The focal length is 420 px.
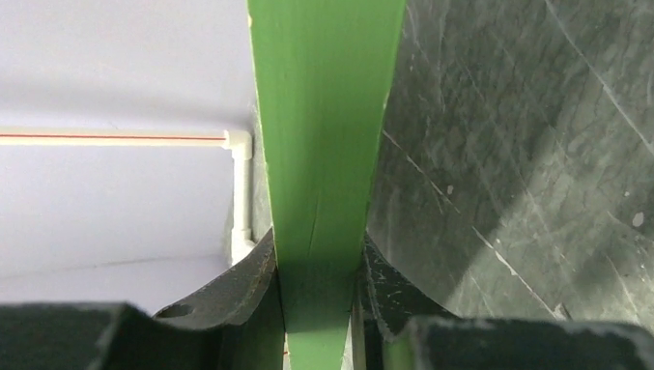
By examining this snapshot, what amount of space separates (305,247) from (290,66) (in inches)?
1.78

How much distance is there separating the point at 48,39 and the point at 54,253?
404mm

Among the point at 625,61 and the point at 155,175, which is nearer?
the point at 625,61

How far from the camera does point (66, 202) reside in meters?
0.72

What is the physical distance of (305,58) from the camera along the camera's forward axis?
2.64 inches

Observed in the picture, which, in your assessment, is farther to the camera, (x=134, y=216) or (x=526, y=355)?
(x=134, y=216)

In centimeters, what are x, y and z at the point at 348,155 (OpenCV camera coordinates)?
(0.4, -0.6, 8.0)

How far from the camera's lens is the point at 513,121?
0.29m

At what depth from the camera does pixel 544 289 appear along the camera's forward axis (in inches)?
10.95

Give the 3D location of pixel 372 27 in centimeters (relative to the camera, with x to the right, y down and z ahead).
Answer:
(0.7, -2.4, 6.3)

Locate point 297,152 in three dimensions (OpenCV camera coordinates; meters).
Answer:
(-0.006, -0.006, 0.079)

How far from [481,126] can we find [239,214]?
0.52 metres

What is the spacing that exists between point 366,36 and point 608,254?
0.25m

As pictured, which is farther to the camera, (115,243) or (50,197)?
(115,243)

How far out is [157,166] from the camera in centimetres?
74.5

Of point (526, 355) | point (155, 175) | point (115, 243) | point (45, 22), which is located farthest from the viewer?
point (115, 243)

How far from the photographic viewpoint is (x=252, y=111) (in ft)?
2.45

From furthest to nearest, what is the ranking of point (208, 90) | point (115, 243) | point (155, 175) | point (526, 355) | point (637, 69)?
1. point (115, 243)
2. point (155, 175)
3. point (208, 90)
4. point (637, 69)
5. point (526, 355)

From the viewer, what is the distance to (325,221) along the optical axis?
9.2 centimetres

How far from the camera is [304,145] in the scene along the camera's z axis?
7.8cm

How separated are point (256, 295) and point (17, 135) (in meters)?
0.62

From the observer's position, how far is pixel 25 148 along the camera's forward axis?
2.074ft

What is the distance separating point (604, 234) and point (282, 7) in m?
0.26
